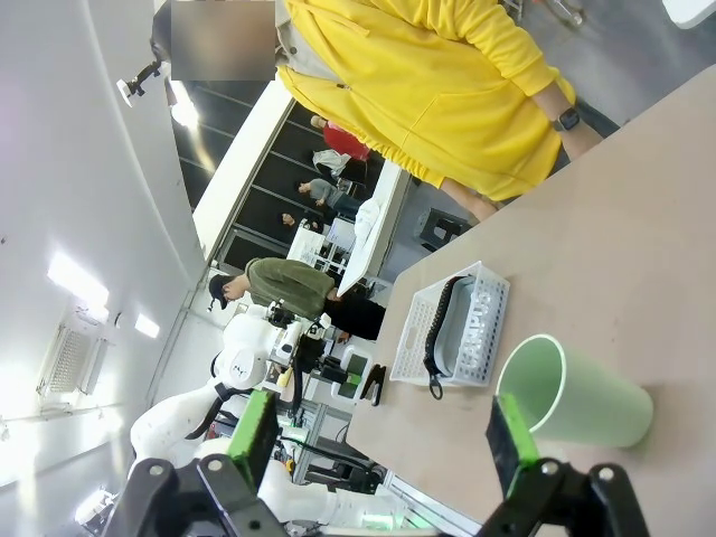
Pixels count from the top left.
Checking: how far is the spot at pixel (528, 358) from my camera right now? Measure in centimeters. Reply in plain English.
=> Along the camera's viewing axis, the spot at pixel (528, 358) is 33.8 cm out.
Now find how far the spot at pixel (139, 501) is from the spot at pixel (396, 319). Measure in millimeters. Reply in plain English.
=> Taking depth into account, the spot at pixel (396, 319) and the spot at pixel (139, 501) are 1182 mm apart.
